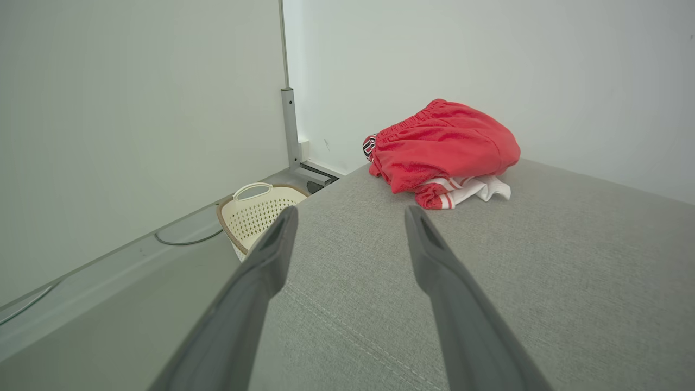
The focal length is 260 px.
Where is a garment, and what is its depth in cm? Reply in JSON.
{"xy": [442, 150], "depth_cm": 33.0}
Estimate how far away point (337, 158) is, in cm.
104.3
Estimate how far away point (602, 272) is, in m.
0.245
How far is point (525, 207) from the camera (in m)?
0.336
